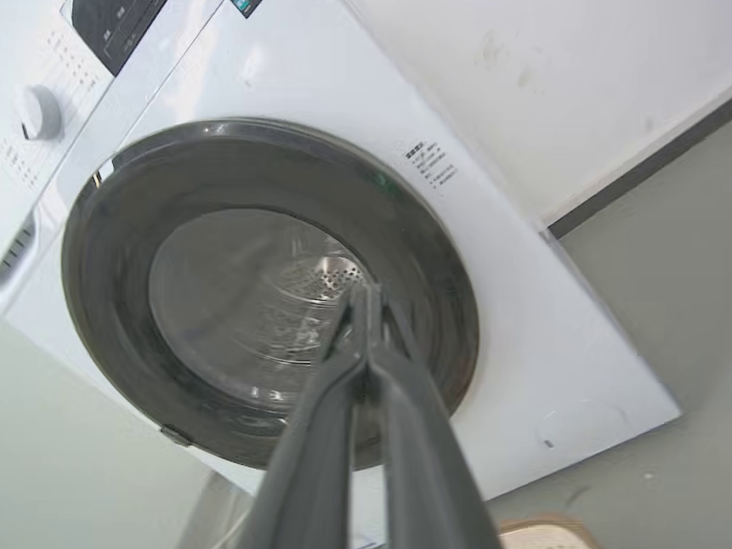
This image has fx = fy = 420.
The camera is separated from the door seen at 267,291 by 570 mm.
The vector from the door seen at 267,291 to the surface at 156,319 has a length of 147 mm.
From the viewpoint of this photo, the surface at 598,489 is 576 mm away.
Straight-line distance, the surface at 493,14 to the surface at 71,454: 1545 mm.
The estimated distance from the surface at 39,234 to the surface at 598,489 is 800 mm.
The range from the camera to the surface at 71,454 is 1164 mm.
